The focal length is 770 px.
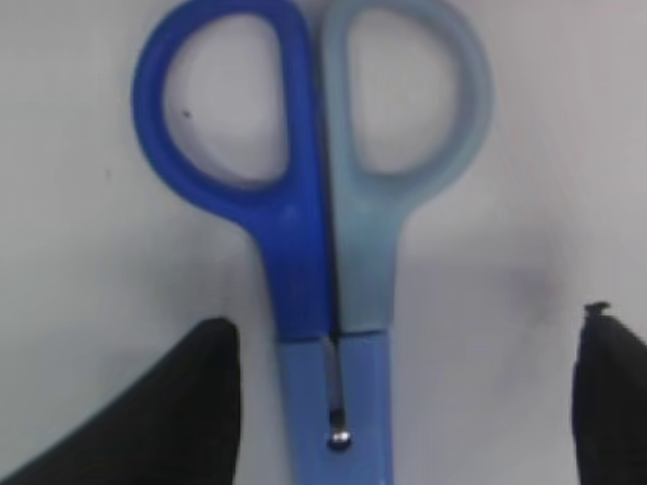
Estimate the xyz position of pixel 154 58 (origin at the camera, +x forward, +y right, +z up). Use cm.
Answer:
(11.3, -2.4, 2.7)

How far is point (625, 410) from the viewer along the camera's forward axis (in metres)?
0.095

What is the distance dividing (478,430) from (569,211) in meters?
0.042

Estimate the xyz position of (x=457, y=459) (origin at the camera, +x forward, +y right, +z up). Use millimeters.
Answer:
(138, 24, -38)

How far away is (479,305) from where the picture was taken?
0.422ft

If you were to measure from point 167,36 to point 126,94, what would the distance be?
1.2cm

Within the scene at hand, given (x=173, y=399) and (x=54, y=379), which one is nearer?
(x=173, y=399)

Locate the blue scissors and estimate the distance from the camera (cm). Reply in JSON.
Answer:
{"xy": [324, 244], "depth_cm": 12.1}

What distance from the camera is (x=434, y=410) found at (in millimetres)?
135

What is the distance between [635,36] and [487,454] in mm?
75

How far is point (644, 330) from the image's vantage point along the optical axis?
129mm

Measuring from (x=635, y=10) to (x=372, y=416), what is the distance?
0.077m

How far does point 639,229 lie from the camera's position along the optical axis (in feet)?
0.405

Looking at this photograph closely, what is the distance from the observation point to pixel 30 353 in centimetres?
13.3

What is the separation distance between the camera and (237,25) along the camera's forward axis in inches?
4.49

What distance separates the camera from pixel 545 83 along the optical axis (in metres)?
0.116

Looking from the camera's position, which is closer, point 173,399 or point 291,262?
point 173,399
